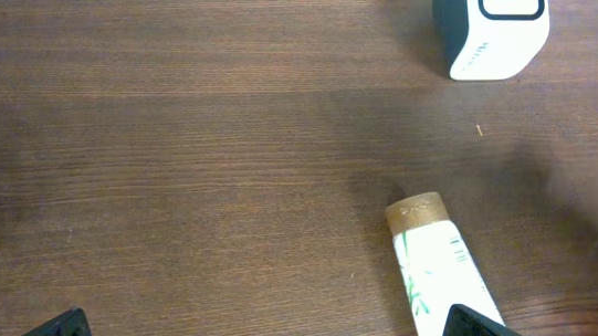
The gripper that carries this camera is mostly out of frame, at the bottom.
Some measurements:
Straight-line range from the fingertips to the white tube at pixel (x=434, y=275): 220 millimetres.
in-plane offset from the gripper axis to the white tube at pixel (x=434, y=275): Right: 127 millimetres and down: 100 millimetres.
